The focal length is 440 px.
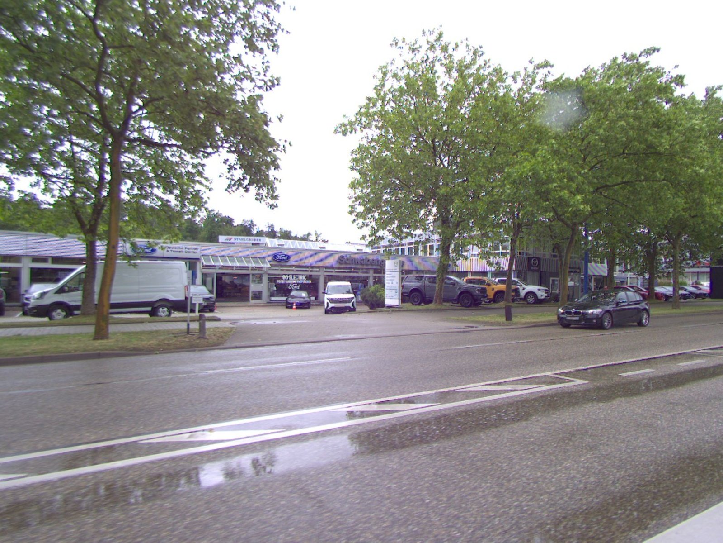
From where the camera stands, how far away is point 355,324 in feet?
50.5

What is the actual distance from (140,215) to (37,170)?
361cm

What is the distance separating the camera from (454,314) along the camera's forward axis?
1963 cm

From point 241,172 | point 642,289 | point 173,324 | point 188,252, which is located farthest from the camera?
point 642,289

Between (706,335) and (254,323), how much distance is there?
13.5 meters

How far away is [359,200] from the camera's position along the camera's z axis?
80.3 ft

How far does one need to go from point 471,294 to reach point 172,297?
647 inches

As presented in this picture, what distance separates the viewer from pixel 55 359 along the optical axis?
906 centimetres

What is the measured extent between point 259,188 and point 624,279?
53.4 metres

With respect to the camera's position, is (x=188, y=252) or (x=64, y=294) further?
(x=188, y=252)

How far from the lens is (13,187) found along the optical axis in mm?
16920

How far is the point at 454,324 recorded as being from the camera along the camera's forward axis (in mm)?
16751

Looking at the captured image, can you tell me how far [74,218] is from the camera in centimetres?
1753

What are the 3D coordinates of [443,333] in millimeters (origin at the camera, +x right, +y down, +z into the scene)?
(2442, 1778, 13232)

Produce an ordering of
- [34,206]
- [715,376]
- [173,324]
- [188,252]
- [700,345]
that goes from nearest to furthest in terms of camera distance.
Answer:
[715,376] → [700,345] → [173,324] → [34,206] → [188,252]

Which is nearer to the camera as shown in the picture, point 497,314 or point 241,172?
point 241,172

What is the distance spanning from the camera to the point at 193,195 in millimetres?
17139

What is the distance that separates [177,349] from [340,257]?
2788cm

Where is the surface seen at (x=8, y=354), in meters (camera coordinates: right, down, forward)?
(-7.03, 1.58, 8.79)

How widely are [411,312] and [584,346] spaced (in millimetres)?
10656

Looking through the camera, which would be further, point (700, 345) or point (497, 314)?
point (497, 314)

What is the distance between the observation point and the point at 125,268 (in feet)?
60.5

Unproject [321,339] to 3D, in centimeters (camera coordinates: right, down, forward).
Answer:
(-108, 174, 1191)
